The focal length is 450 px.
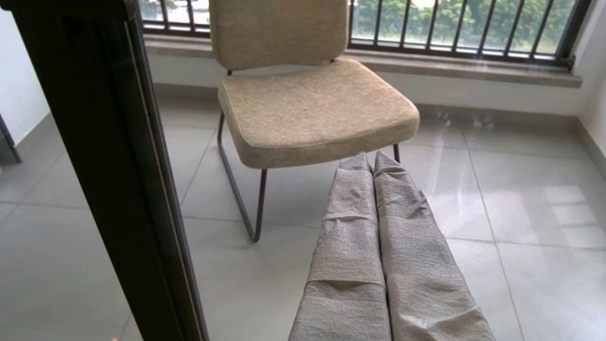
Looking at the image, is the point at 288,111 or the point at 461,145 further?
the point at 461,145

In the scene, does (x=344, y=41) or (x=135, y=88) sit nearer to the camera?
(x=135, y=88)

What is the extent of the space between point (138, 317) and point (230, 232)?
0.831 meters

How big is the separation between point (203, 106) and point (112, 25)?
70.05 inches

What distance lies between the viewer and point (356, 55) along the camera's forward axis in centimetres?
214.2

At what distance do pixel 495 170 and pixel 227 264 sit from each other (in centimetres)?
117.4

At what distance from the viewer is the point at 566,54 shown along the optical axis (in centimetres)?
205.6

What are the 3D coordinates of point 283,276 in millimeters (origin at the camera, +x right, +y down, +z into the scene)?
(-59, 348, 1464)

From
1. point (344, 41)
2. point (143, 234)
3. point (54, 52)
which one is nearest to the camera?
point (54, 52)

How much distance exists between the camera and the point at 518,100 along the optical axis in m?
2.107

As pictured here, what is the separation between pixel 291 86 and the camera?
1668 mm

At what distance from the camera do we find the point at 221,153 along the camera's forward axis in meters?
1.966

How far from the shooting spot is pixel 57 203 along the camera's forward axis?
5.647 feet

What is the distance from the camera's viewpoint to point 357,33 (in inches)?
84.59

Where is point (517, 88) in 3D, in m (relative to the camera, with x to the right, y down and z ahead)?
(1.003, -0.380, 2.075)

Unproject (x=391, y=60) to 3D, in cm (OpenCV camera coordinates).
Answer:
(41.4, -50.3, 210.3)

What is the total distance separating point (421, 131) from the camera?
2076 millimetres

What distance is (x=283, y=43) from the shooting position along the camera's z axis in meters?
1.740

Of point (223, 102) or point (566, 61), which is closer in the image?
point (223, 102)

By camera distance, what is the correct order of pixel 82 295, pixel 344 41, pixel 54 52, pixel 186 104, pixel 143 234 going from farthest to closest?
1. pixel 186 104
2. pixel 344 41
3. pixel 82 295
4. pixel 143 234
5. pixel 54 52

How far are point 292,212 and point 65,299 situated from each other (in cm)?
78.4

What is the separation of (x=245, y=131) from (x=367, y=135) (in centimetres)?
37.9
